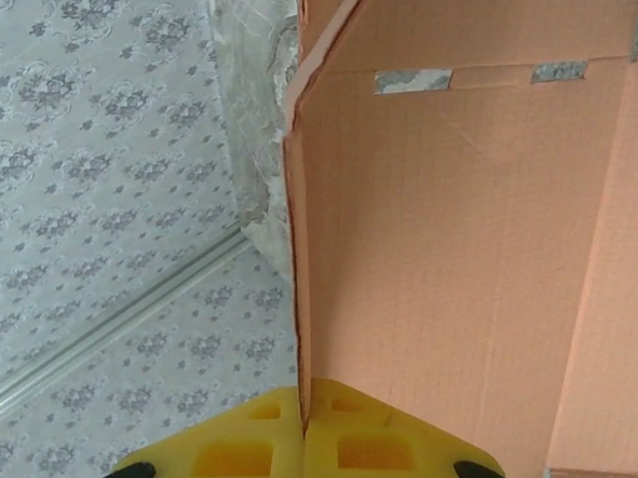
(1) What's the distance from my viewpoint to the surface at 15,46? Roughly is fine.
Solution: 39 centimetres
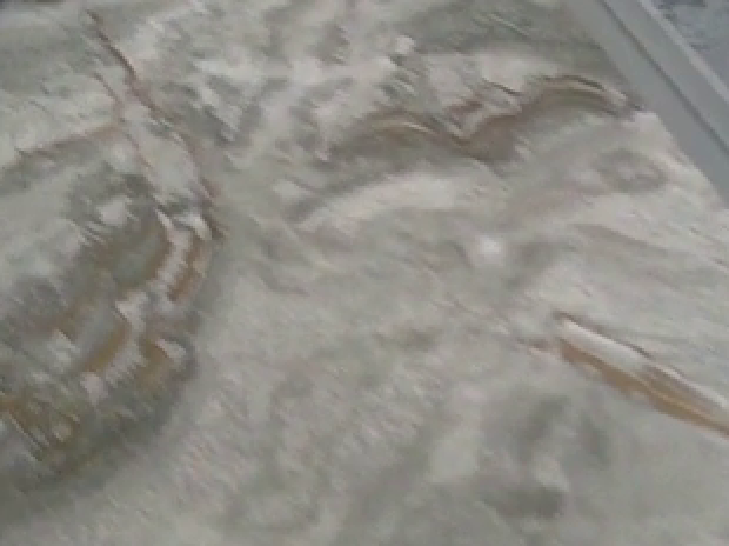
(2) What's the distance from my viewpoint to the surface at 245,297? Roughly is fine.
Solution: 20 centimetres
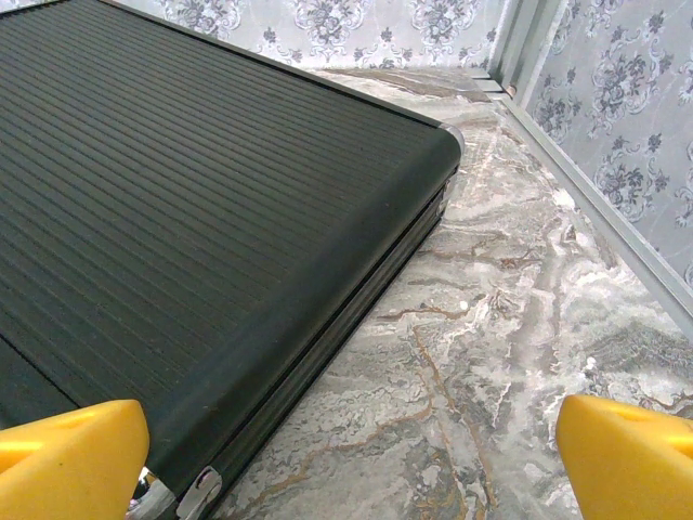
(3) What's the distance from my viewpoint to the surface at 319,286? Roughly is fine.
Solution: 14 centimetres
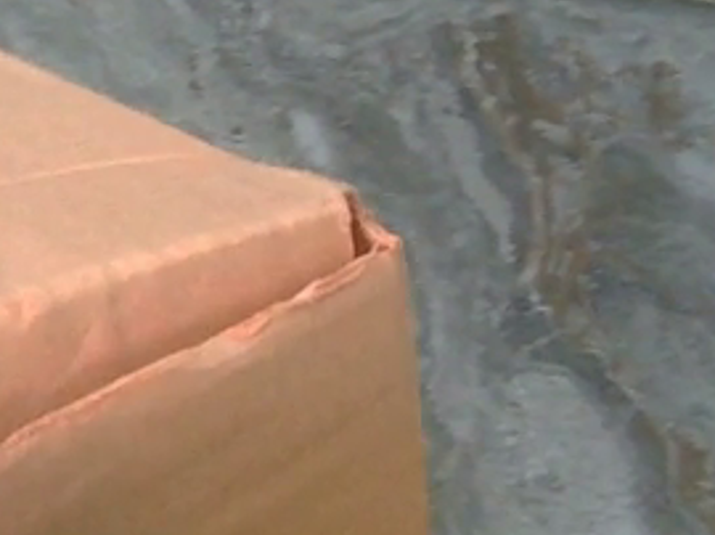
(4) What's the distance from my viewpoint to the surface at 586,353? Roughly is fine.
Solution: 39 centimetres
